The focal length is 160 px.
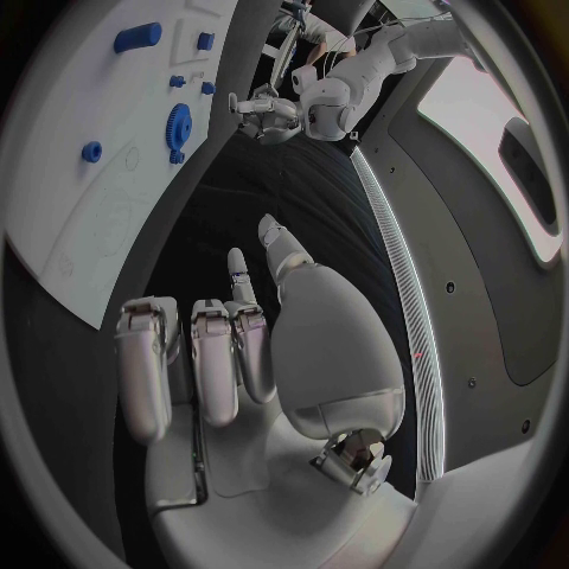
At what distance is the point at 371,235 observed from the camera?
1431mm

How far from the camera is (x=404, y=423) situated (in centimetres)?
72.0

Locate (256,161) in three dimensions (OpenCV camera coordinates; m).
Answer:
(-0.160, -0.667, 0.960)

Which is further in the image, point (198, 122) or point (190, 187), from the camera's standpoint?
point (190, 187)

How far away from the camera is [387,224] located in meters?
1.525

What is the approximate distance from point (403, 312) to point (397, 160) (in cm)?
151.9

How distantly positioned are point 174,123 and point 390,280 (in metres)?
1.629

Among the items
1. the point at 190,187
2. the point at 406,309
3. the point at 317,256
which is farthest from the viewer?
the point at 406,309

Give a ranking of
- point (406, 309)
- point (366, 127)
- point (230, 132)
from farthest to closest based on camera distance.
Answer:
point (366, 127), point (406, 309), point (230, 132)

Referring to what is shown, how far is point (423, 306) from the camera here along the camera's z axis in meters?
0.982

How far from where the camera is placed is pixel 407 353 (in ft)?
3.263

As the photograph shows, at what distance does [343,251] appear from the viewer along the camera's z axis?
102.6 cm

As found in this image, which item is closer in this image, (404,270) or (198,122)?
(198,122)

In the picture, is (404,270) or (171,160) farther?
(404,270)

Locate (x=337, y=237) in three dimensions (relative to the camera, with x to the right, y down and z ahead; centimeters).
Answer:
(40.0, -26.2, 106.1)

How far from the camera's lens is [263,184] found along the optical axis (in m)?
0.884

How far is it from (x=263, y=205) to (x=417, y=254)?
1.376 metres

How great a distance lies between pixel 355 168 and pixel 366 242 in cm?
175.7

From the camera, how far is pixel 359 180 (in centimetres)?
210.9

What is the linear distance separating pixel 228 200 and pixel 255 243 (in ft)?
0.734

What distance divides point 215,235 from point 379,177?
2211mm

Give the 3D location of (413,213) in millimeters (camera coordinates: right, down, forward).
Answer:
(1332, -565, 1215)

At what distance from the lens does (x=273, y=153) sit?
44.52 inches
